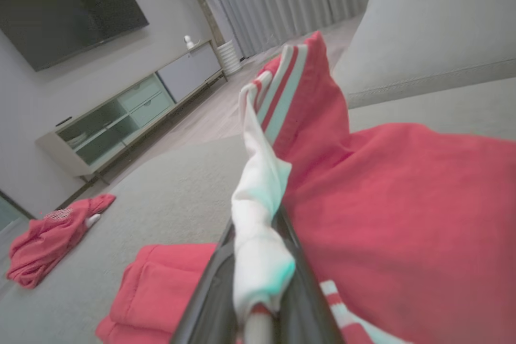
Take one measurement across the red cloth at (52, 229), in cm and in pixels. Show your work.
Actual span ≈ 6.1 cm
Opposite edges: (42, 219), (72, 248)
Span in pixels = √((72 − 42)² + (248 − 219)²) = 42 px
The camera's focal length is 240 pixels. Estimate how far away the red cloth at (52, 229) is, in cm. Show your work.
Depth = focal length × actual span / span in pixels = 240 × 6.1 / 42 = 34.9 cm
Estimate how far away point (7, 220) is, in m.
1.999
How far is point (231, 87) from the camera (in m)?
2.558
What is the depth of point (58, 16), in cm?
169.5
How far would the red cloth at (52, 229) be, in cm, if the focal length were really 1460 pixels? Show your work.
Depth = focal length × actual span / span in pixels = 1460 × 6.1 / 42 = 212.0 cm
